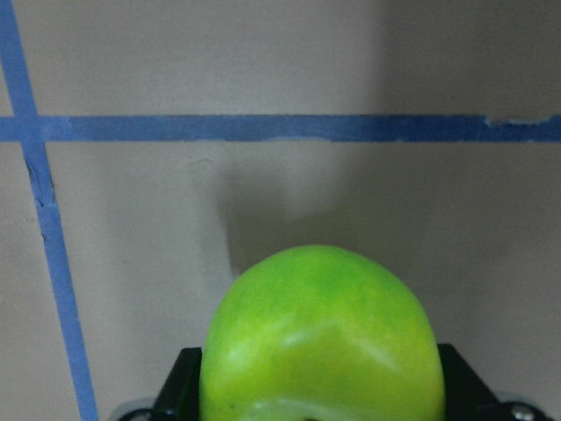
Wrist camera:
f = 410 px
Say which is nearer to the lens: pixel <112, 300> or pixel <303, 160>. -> pixel <303, 160>
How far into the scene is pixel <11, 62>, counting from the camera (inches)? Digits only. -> 6.0
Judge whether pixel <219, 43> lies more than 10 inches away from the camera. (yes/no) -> No.
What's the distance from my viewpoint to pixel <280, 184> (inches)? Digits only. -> 6.4
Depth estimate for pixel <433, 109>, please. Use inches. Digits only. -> 5.8
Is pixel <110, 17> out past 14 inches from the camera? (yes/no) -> No.
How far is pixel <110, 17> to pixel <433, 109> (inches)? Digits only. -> 4.7
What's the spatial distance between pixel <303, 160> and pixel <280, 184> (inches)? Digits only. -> 0.5
